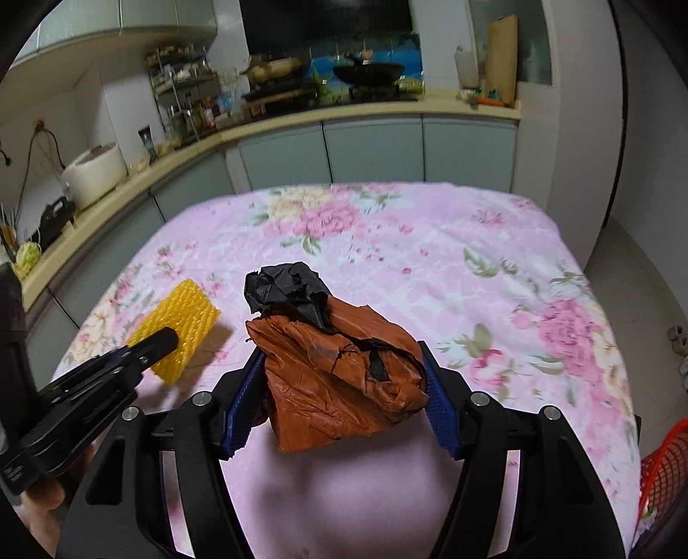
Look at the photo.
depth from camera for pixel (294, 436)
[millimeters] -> 87 mm.
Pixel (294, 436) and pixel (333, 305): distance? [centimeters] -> 5.5 cm.
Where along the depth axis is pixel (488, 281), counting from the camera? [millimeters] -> 211 mm.
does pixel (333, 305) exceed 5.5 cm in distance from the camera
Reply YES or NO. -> YES.
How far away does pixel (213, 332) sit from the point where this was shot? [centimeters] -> 22.1 cm.
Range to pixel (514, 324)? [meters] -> 0.172 m.
